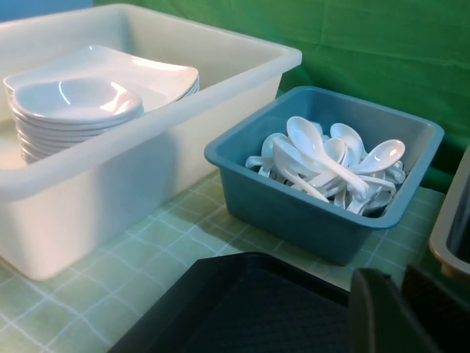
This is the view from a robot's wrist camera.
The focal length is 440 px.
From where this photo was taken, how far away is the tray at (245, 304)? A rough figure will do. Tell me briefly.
It's about 41 centimeters away.

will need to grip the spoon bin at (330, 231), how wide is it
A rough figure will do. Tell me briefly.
It measures about 21 centimeters.

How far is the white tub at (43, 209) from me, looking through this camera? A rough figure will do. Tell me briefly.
About 39 centimeters.

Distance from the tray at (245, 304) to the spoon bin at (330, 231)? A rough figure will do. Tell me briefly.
I get 11 centimeters.

